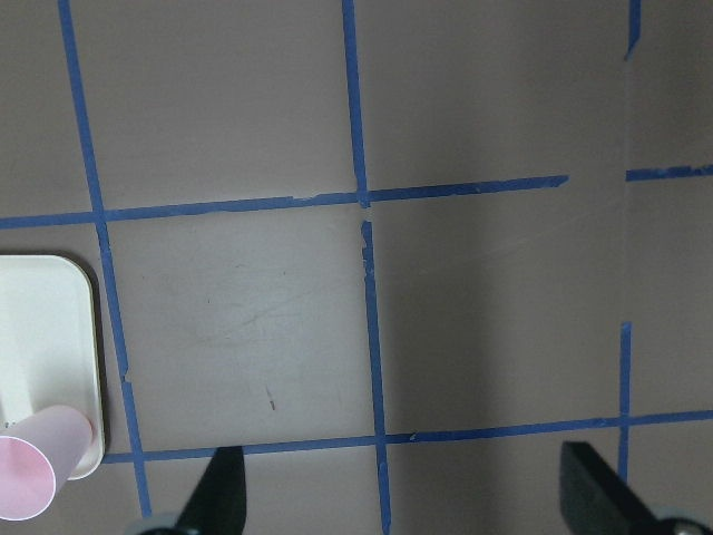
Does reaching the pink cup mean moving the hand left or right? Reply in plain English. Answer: Easy: left.
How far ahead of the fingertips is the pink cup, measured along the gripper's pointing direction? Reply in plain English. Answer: 25.5cm.
